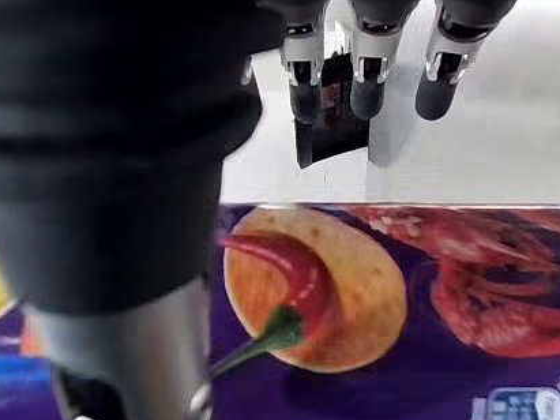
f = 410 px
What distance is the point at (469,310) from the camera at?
about 4.0 in
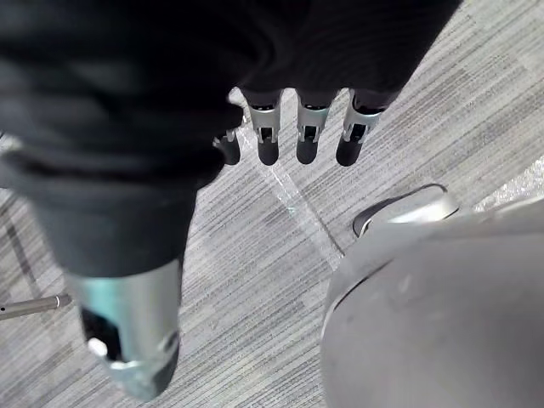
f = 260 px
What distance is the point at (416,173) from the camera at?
about 20.3 in
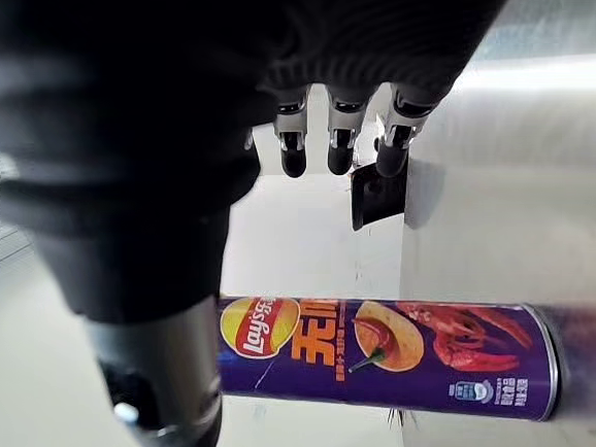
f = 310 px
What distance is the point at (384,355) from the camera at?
about 5.7 in
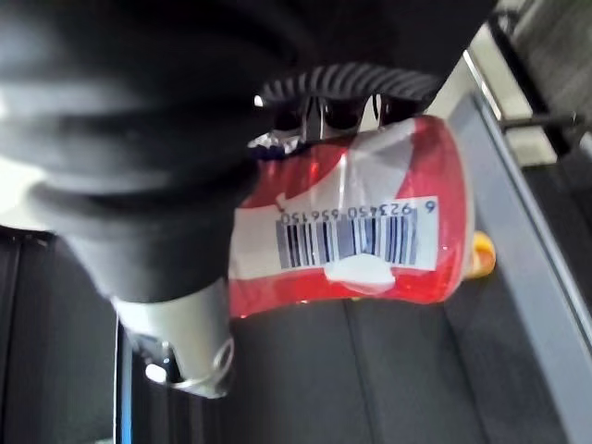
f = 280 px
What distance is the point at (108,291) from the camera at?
about 2.6 in
